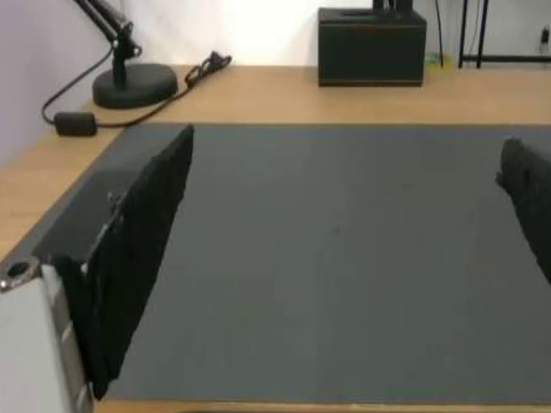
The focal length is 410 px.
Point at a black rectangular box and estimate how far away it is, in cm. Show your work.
Position in the image: (369, 47)
Edges: (318, 47), (424, 47)
Size in pixels = 424 - 318 = 106 px
Physical size ~ 19.9 cm
Depth = focal length * physical size / size in pixels = 410 * 19.9 / 106 = 77.0 cm
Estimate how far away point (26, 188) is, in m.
0.50
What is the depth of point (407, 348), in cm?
31.5
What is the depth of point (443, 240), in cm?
41.4
